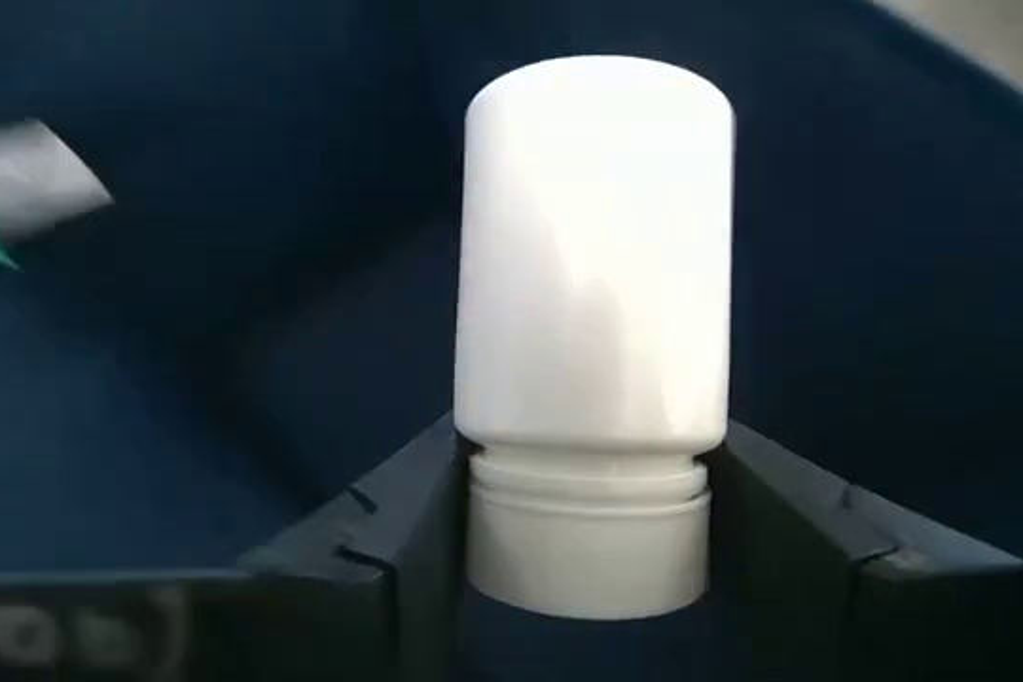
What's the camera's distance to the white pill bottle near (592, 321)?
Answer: ~3.2 in
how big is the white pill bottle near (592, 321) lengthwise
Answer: ~3.0 in
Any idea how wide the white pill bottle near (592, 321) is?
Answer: ~1.6 in
